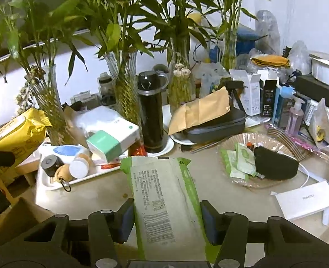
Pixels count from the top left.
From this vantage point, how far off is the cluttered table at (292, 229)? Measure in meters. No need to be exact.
About 0.07 m.

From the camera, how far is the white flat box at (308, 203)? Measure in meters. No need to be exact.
It's 0.38 m away.

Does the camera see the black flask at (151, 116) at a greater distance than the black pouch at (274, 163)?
yes

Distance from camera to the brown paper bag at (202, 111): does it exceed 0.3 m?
yes

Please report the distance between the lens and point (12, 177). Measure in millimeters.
I'd estimate 788 mm.

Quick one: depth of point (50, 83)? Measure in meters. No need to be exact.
The camera is 0.57 m from point (50, 83).

